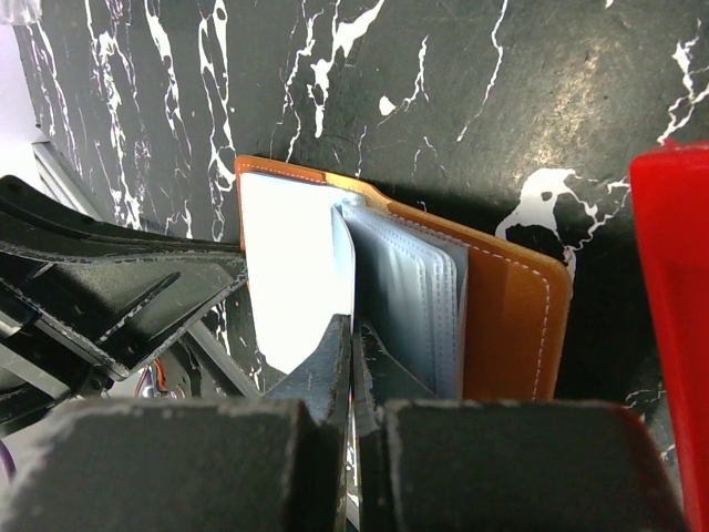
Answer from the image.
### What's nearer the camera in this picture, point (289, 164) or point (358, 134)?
point (358, 134)

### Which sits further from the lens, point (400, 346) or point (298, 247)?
point (298, 247)

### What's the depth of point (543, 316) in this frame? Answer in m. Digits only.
0.110

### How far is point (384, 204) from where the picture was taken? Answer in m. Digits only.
0.141

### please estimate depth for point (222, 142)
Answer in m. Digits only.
0.210

